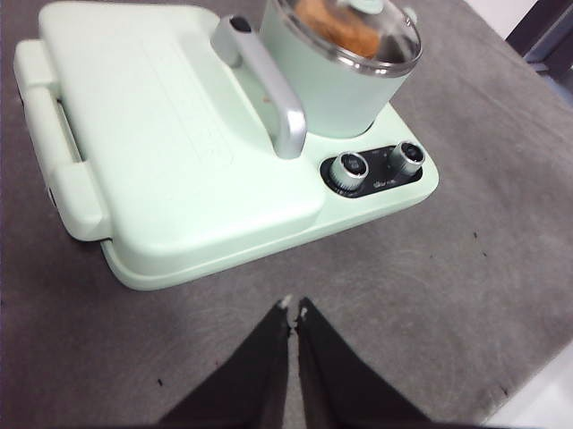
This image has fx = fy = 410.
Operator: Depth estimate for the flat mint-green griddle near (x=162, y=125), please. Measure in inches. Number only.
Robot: 12.0
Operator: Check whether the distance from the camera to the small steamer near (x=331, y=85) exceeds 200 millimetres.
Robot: yes
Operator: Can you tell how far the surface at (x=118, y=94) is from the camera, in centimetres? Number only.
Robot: 30.8
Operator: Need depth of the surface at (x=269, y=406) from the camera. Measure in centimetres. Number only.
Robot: 8.5
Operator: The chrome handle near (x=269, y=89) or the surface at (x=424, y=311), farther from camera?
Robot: surface at (x=424, y=311)
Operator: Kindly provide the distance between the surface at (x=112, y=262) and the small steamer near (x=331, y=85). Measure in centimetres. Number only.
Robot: 23.2
